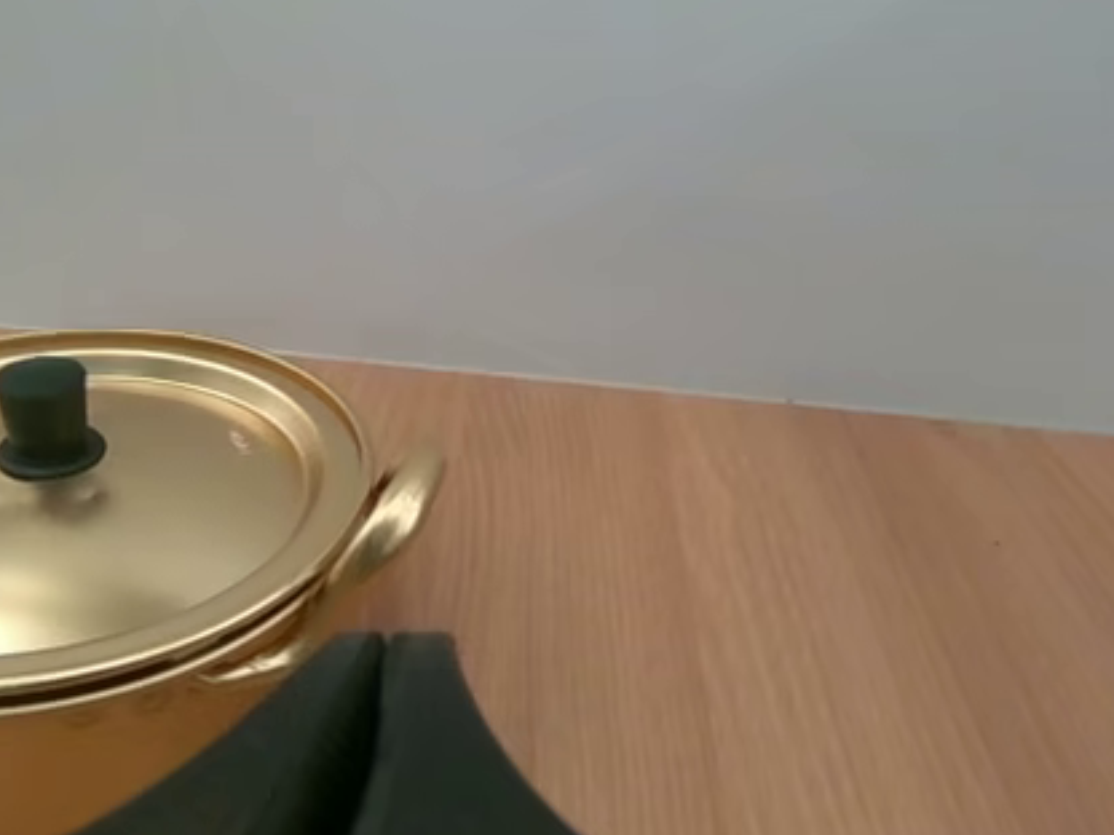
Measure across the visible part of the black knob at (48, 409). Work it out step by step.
True span ≈ 3.1 cm
Endpoints: (47, 356), (51, 477)
Span in pixels = √((51 - 47)² + (477 - 356)²) = 121 px
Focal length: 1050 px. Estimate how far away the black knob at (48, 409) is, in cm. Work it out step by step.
Depth = focal length × true span / span in pixels = 1050 × 3.1 / 121 = 26.9 cm
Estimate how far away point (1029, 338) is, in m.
0.477
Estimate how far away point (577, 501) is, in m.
0.413
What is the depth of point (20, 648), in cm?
22.7
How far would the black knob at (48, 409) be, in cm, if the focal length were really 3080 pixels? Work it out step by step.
Depth = focal length × true span / span in pixels = 3080 × 3.1 / 121 = 78.9 cm
